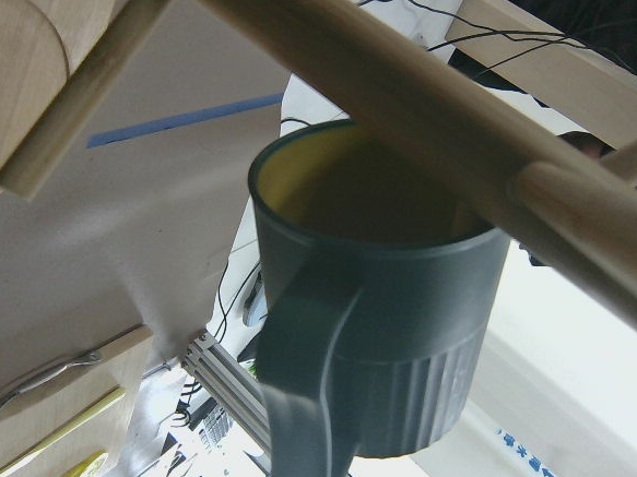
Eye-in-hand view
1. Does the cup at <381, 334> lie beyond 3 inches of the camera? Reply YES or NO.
YES
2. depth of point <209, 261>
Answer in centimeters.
Estimated at 57.3 centimeters.
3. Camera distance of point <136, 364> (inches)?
Maybe 22.3 inches.
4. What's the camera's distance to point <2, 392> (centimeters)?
The depth is 43.7 centimeters.
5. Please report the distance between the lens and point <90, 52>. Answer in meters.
Around 0.134 meters.
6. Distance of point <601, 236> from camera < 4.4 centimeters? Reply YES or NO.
NO
